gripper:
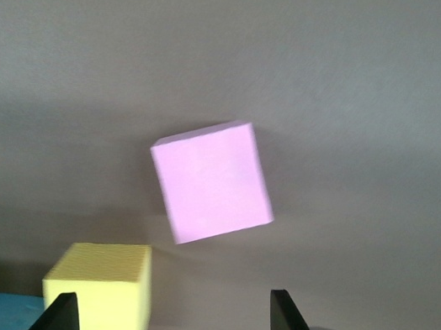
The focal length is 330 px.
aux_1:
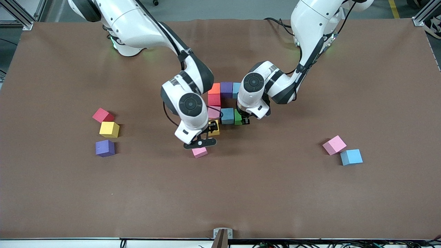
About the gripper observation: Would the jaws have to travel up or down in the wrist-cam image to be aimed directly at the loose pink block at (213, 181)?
Up.
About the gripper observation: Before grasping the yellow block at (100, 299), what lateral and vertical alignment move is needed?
Left: 49mm, then down: 21mm.
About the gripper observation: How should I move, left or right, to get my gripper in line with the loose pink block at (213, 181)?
Right.
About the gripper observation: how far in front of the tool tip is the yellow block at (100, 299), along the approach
Approximately 39mm.
